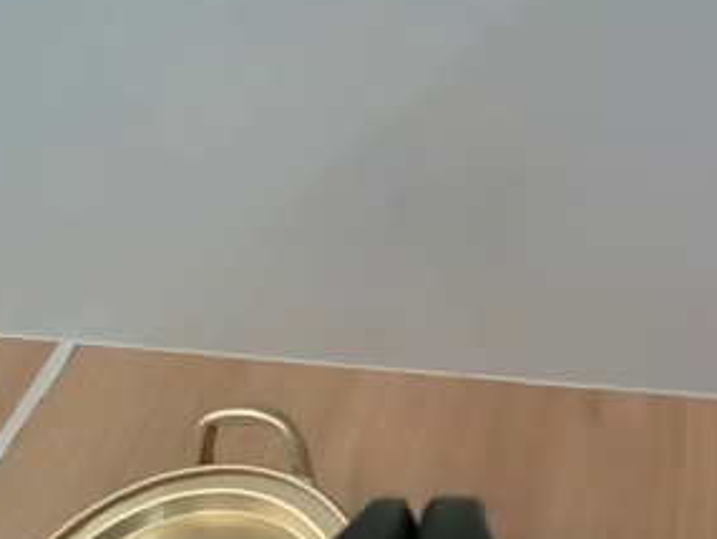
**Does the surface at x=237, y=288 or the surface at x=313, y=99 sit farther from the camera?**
The surface at x=237, y=288.

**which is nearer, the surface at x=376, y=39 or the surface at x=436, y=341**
The surface at x=376, y=39.

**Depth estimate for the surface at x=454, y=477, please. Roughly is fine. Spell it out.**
Four hundred ninety-five millimetres.

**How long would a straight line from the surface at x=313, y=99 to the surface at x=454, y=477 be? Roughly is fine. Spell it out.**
Two hundred one millimetres.

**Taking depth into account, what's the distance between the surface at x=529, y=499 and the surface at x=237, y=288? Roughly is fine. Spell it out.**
One hundred ninety-seven millimetres.

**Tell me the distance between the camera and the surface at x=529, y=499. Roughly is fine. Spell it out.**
Four hundred seventy-one millimetres.

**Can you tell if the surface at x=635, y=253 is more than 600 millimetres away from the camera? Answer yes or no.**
No.

